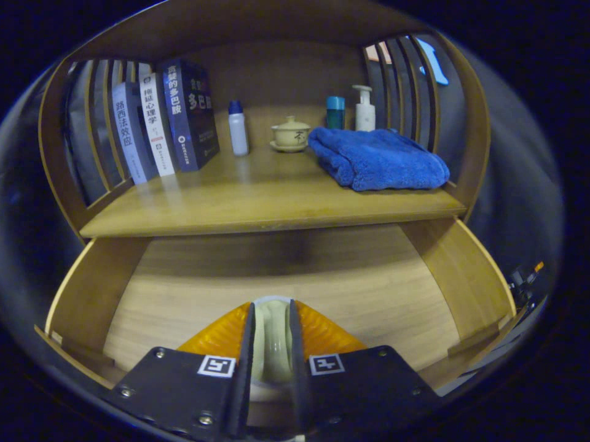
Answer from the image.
What's the additional depth of pixel (154,269) compared with the countertop seen at (258,196)?
roughly 4.5 cm
Does pixel (251,157) or pixel (161,129) sit farther from the camera?
pixel (251,157)
Not the pixel distance, the real one: how far is the pulled-out drawer seen at (282,288) from pixel (161,129)?
roughly 36.4 cm
how far away is the pulled-out drawer seen at (282,288) from the camera in this shot
roughly 24.9 cm
Taking depth into account, what's the distance between pixel (375,179) and the countertop seen at (258,196)?
roughly 13.1 cm
depth from camera for pixel (368,147)
roughly 22.2 cm
What's the z-distance of pixel (375,179) from the camera?
roughly 20.7 cm
please estimate depth for pixel (360,300)
roughly 23.1 cm
